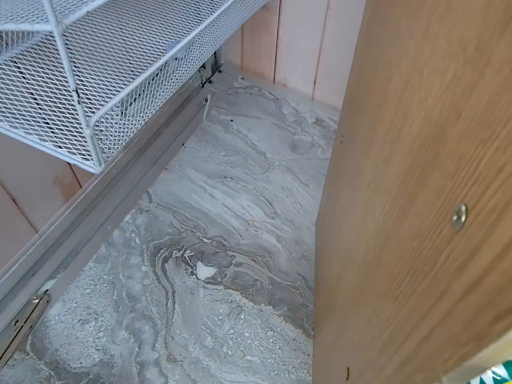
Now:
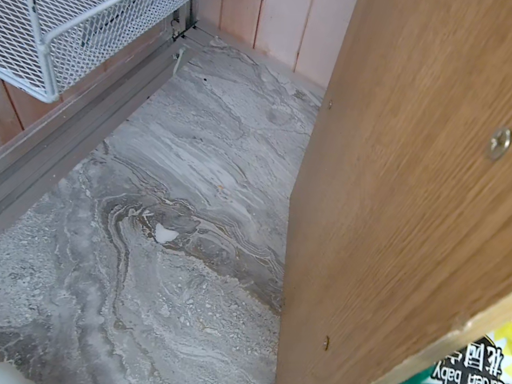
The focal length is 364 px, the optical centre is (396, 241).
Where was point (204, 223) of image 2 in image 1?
[238, 256]
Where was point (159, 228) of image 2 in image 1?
[200, 266]
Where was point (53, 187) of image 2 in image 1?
[109, 238]
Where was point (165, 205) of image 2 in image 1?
[204, 244]
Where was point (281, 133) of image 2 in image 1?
[304, 162]
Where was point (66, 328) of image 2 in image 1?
[127, 365]
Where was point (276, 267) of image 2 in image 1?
[306, 292]
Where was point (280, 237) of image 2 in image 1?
[309, 262]
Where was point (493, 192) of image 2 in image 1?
[461, 255]
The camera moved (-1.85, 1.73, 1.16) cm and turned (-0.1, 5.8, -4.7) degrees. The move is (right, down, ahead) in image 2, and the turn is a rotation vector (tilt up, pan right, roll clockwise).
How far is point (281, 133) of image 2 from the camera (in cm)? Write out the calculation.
In image 1: (304, 162)
Lens distortion: small, but non-square pixels can throw off triangulation
Estimated depth ≈ 48.5 cm
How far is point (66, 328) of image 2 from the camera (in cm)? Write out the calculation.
In image 1: (127, 365)
Lens distortion: small, but non-square pixels can throw off triangulation
Estimated depth ≈ 28.8 cm
